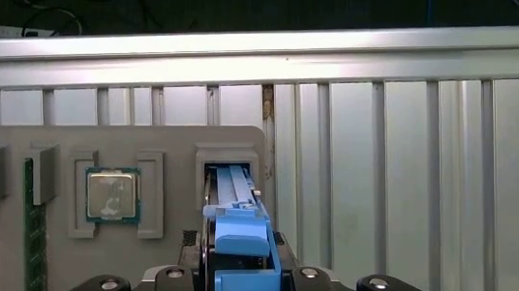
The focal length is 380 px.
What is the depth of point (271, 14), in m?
1.093
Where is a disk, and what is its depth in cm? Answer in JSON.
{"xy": [244, 250], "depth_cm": 12.3}
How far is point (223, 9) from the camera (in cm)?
109.1
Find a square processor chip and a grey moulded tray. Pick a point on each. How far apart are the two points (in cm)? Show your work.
Square processor chip: pixel (112, 196), depth ≈ 25.5 cm
Grey moulded tray: pixel (166, 140), depth ≈ 26.6 cm
Offset across the image ≈ 5.0 cm
Depth offset = 26.6 - 25.5 = 1.1 cm
Total distance = sqrt(offset across the image^2 + depth offset^2) = sqrt(5.0^2 + 1.1^2) = 5.1 cm
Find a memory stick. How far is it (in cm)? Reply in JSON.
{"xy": [32, 247], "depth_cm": 24.7}
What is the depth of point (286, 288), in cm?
11.5
